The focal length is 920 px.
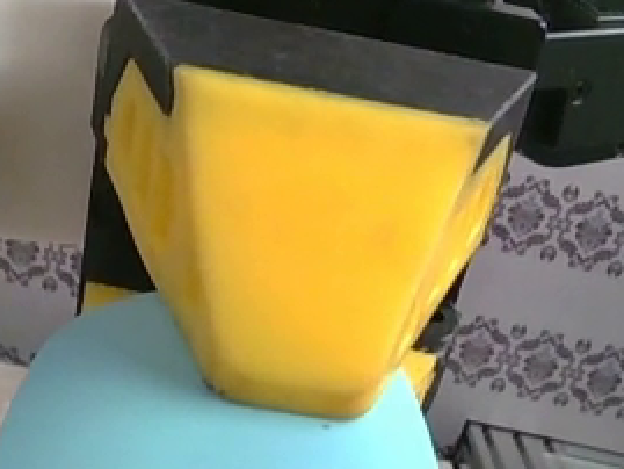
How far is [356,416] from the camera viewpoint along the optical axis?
0.083 metres

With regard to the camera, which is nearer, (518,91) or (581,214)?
(518,91)

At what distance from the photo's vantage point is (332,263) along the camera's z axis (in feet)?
0.288

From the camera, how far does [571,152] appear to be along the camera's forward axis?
25.4 cm

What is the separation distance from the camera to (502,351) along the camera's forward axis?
0.833 meters

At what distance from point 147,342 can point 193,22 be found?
0.047m

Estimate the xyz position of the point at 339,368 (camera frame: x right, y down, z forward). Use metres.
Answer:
(0.002, 0.012, 0.083)

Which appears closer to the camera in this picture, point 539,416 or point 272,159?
point 272,159

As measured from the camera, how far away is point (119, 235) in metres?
0.162

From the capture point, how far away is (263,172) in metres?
0.091

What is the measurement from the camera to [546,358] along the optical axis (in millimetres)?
837

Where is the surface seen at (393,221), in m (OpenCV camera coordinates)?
(0.008, -0.001, 0.091)

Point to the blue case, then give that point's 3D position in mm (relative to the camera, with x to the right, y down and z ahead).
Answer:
(205,465), at (-9, 19, 74)

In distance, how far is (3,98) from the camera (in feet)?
0.545

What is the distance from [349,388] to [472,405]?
0.795 m

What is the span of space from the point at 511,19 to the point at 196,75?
0.230ft

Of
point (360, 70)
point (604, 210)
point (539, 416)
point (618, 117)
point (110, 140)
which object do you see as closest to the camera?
point (360, 70)

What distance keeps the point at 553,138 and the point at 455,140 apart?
159mm
